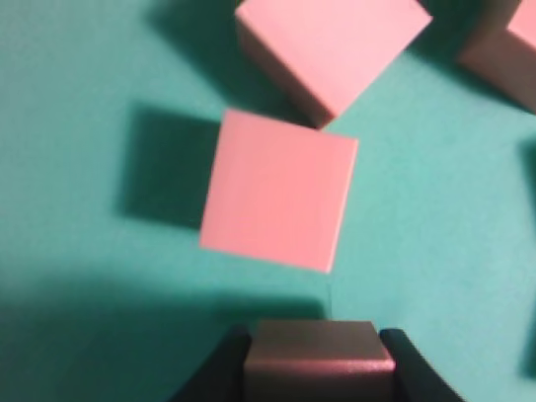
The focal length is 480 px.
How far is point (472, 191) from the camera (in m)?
0.141
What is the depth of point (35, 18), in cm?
12.2
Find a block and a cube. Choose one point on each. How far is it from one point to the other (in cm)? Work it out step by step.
Block: at (281, 175), depth ≈ 10.4 cm
Cube: at (319, 380), depth ≈ 9.6 cm
Difference across the image ≈ 4.2 cm
Depth difference = 10.4 − 9.6 = 0.8 cm
Straight-line distance = √(difference across the image² + depth difference²) = √(4.2² + 0.8²) = 4.3 cm
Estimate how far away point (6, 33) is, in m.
0.121
